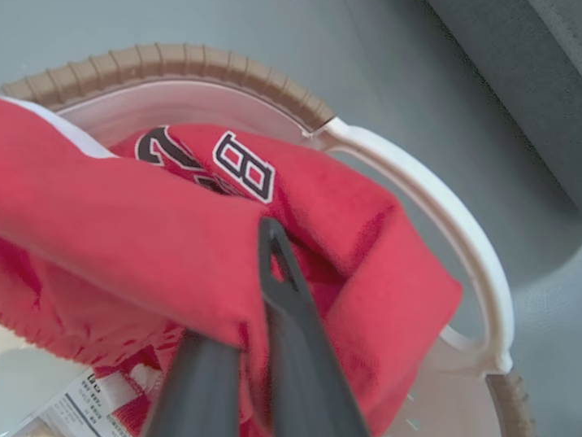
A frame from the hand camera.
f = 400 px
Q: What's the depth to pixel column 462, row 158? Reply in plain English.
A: It's 40.6 centimeters away.
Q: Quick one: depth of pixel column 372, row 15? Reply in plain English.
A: Roughly 40.0 centimeters.
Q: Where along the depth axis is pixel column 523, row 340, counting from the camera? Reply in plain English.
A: It's roughly 38.7 centimeters from the lens.
